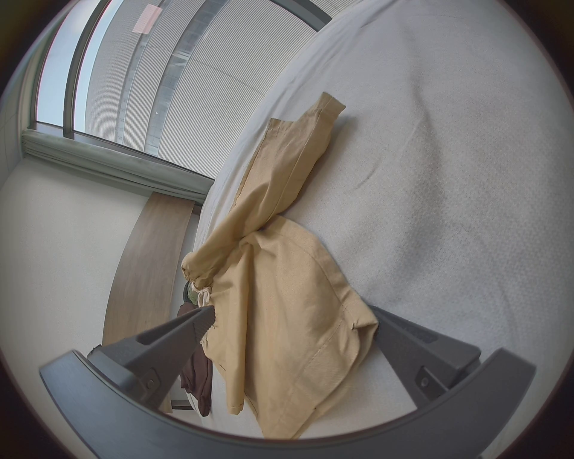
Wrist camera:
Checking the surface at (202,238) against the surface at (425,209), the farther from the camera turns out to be the surface at (202,238).
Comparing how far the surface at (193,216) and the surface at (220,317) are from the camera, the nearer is the surface at (220,317).
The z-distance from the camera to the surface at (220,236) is 0.203 meters.
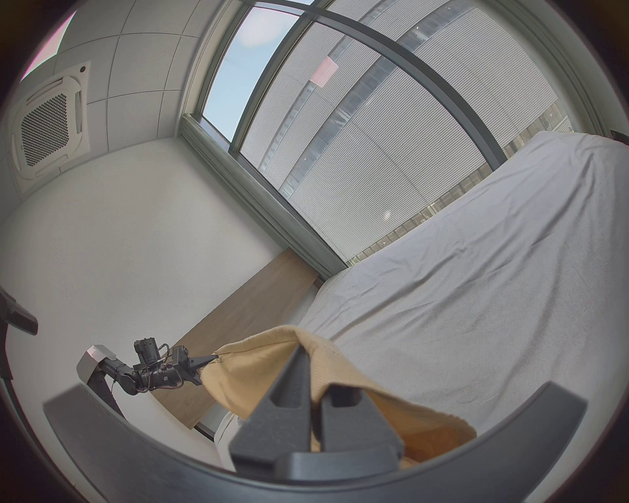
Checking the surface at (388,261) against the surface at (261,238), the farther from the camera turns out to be the surface at (261,238).
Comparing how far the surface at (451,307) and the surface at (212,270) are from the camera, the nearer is the surface at (451,307).
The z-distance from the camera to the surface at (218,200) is 1.489 meters.
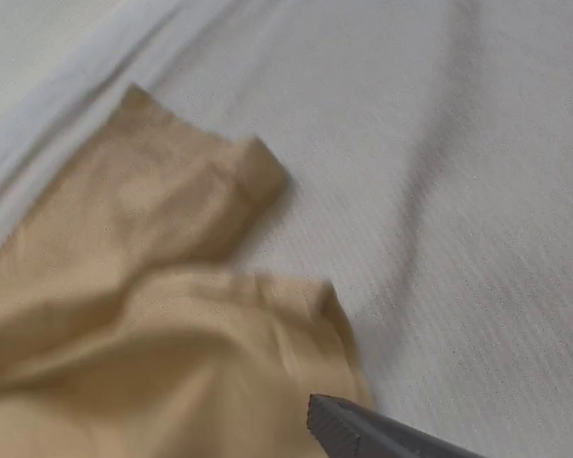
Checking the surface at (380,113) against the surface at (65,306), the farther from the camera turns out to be the surface at (380,113).
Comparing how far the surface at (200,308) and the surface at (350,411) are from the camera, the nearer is the surface at (350,411).
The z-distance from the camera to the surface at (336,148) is 0.192 meters.
